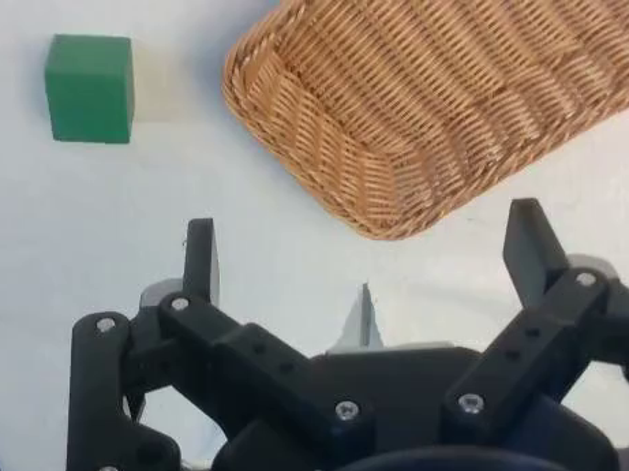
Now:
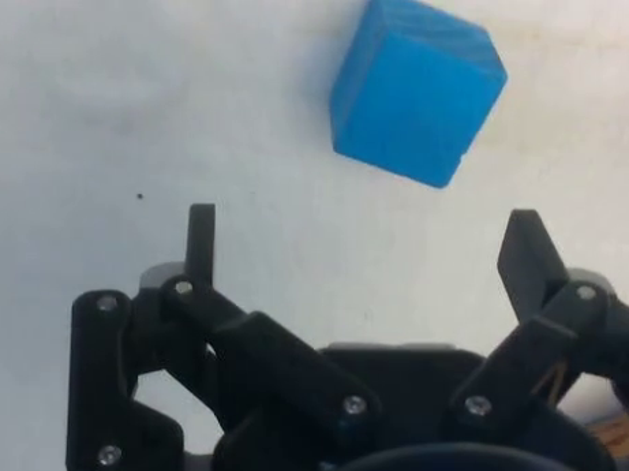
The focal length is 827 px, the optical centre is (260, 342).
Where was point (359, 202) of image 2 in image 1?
out of view
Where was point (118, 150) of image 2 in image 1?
out of view
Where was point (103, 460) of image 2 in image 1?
moved
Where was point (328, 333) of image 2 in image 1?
out of view
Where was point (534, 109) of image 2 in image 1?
out of view
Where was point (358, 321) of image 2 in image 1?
out of view
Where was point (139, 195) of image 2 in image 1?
out of view
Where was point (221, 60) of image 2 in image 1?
out of view
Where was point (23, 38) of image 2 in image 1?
out of view
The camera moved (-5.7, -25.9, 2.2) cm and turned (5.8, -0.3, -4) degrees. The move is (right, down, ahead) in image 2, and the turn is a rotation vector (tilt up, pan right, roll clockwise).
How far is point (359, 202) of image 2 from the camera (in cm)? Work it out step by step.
In image 1: out of view, so can't triangulate
Depth by eye ~ 39.0 cm
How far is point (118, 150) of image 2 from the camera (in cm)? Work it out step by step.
In image 1: out of view, so can't triangulate
Depth by eye ~ 37.8 cm
